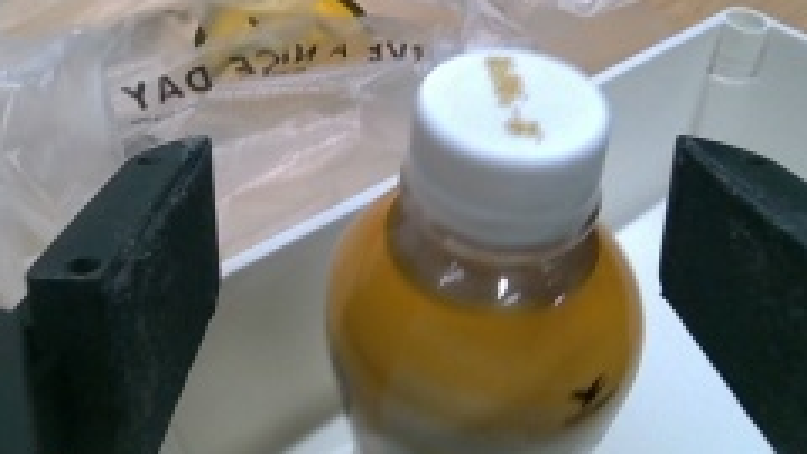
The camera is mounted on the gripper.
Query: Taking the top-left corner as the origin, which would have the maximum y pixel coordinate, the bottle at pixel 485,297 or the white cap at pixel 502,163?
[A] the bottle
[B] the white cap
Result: A
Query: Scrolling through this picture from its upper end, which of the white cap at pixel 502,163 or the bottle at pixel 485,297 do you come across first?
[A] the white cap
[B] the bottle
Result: A
